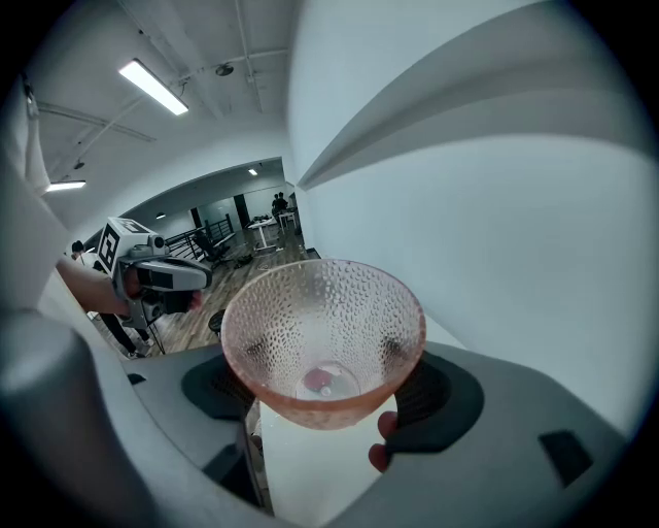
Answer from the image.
Q: Judge whether the spot at pixel 211,222 lies more than 2.2m away from the camera. True or false?
A: True.
Q: please estimate depth for the cup at 322,330
Give it in metres.
A: 0.10m.
Q: Which of the spot at pixel 274,125 and the spot at pixel 223,201 is at the front, depth-wise?
A: The spot at pixel 274,125.
